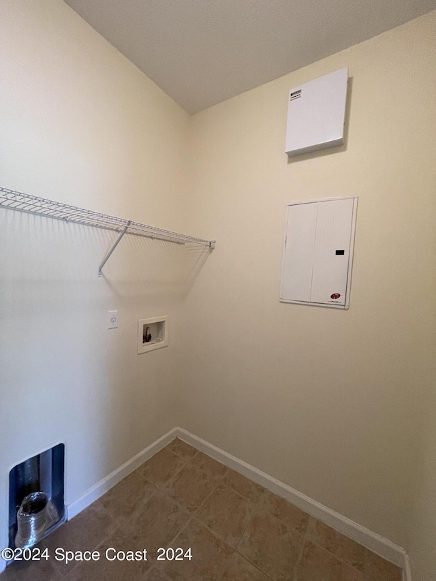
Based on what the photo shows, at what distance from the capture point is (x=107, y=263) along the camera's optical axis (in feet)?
4.49

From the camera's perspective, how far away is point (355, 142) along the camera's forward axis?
3.95ft

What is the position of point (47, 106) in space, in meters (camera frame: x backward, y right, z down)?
(-1.07, -0.81, -0.87)

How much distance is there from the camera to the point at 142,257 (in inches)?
61.8

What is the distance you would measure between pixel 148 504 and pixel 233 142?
245 cm

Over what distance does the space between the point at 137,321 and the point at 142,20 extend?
1.66 metres

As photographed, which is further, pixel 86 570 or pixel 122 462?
pixel 122 462

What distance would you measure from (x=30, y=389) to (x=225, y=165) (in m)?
1.79

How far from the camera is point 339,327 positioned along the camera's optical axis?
50.0 inches

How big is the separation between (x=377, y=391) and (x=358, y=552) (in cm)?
85

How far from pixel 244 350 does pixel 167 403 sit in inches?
32.8

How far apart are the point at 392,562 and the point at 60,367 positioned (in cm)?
198

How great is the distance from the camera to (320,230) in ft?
4.29

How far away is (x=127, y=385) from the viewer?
155cm

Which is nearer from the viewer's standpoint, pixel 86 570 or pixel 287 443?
pixel 86 570

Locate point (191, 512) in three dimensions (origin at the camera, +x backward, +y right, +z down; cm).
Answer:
(-134, -16, 132)

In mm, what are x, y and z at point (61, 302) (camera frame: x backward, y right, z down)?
(-1180, -819, 64)

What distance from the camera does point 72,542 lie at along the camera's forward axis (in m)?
1.16

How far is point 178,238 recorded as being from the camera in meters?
1.73

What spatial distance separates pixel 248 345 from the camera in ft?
5.21

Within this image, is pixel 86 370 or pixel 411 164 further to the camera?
pixel 86 370
